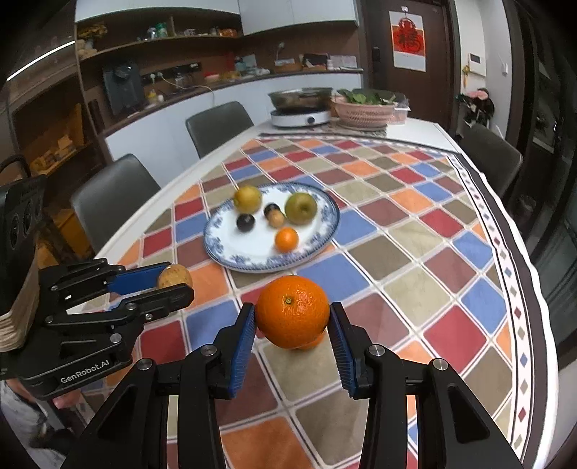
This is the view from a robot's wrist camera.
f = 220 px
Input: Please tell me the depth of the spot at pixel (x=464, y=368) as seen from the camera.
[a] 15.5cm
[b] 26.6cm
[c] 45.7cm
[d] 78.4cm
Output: a
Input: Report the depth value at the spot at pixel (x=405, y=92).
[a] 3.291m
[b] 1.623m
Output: b
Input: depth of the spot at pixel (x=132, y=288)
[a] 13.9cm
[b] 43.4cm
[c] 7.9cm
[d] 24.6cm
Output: a
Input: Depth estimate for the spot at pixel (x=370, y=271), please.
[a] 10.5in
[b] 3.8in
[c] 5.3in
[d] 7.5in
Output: a
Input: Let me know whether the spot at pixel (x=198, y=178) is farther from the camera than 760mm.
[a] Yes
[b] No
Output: b
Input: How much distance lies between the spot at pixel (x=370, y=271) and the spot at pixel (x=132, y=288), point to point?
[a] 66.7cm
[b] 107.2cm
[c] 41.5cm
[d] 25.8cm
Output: d
